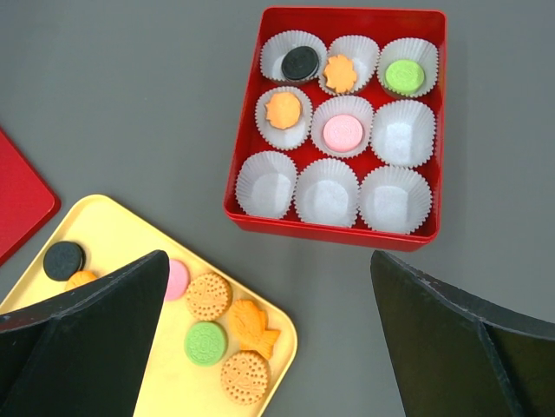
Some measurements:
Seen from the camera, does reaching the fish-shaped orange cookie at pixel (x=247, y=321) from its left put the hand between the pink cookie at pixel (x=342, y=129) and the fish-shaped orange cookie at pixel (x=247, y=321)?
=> no
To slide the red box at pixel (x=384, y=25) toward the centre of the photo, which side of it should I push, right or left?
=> right
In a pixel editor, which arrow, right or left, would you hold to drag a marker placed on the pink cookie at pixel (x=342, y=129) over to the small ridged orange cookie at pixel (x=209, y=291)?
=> left
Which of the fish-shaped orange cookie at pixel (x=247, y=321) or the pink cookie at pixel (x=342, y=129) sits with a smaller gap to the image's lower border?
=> the fish-shaped orange cookie
